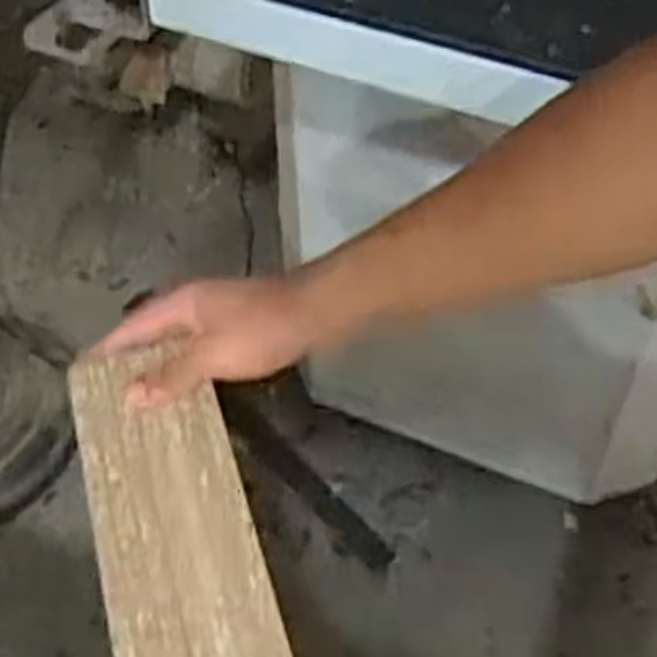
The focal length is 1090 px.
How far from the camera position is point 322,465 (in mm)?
1683

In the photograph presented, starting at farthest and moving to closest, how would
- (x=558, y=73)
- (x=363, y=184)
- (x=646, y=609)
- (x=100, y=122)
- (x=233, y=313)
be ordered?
(x=100, y=122) > (x=646, y=609) > (x=363, y=184) > (x=558, y=73) > (x=233, y=313)

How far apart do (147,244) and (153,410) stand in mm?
1352

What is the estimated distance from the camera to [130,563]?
63.6 cm

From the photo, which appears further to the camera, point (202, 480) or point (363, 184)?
point (363, 184)

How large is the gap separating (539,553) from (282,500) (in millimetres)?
377

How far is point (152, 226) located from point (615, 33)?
1217 mm

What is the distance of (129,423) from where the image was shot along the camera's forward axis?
69.2 centimetres

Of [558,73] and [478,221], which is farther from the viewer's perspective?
[558,73]

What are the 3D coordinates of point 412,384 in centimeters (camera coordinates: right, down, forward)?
(11.0, 6.8, 145.9)

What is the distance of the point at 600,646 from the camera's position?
5.075 ft

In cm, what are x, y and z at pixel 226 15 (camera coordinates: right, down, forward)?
(-9.8, -29.9, 101.5)

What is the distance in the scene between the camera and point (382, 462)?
1.72 meters

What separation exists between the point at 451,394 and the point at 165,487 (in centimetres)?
84.1

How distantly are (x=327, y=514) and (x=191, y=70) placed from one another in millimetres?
746

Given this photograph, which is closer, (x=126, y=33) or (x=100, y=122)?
(x=126, y=33)

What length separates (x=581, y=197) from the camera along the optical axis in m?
0.52

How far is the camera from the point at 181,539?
646mm

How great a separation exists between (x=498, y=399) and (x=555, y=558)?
0.985 ft

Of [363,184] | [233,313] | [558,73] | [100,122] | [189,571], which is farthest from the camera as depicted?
[100,122]

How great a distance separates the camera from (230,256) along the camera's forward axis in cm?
205.1

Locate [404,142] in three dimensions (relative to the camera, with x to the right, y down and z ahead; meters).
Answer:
(0.090, -0.220, 1.271)

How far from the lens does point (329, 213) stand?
1327 mm
